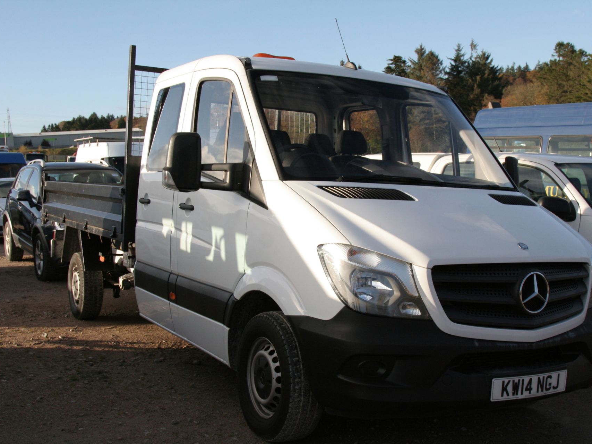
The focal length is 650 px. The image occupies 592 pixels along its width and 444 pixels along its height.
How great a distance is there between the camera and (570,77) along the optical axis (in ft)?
226

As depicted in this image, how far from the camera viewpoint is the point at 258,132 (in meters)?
3.94

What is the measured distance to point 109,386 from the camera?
4897mm

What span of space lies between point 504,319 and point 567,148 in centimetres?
976

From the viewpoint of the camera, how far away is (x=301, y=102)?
4285 millimetres

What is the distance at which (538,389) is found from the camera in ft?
10.7

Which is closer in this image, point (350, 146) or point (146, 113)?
point (350, 146)

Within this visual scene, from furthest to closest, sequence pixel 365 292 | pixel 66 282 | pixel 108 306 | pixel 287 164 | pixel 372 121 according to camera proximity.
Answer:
1. pixel 66 282
2. pixel 108 306
3. pixel 372 121
4. pixel 287 164
5. pixel 365 292

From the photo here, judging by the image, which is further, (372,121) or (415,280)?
(372,121)

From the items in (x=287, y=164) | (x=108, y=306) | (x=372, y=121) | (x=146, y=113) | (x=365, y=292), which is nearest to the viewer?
(x=365, y=292)

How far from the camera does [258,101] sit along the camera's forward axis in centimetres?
406

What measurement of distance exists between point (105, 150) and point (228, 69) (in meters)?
21.6

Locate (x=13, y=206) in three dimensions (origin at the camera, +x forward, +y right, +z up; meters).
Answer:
(11.78, -5.06, 0.28)

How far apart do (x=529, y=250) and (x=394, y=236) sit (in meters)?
0.73

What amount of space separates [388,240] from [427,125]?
1.90 meters

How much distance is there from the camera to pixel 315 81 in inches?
174

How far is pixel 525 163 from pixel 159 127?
10.9 feet

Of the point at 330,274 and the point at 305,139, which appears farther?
the point at 305,139

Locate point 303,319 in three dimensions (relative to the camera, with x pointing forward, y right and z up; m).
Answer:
(3.29, 0.04, -0.49)

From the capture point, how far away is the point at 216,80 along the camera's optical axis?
4.48 metres

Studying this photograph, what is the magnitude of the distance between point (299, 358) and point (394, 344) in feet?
1.86

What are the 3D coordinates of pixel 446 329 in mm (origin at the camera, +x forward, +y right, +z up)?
(3073, 714, -506)

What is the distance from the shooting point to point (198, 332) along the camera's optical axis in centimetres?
443
